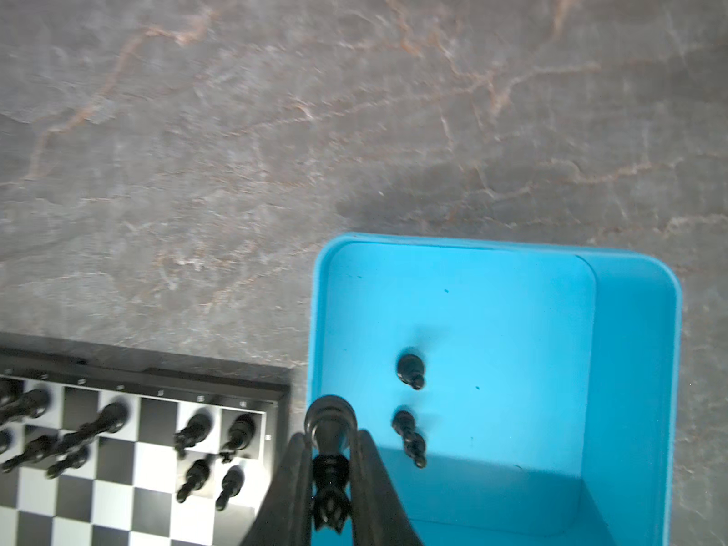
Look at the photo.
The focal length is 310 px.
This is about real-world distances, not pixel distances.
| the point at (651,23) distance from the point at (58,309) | 47.9 cm |
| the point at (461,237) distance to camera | 22.8 cm |
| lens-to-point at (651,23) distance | 23.0 cm |
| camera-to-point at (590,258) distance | 21.8 cm |
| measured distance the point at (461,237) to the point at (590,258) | 8.0 cm |
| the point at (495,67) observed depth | 22.8 cm |
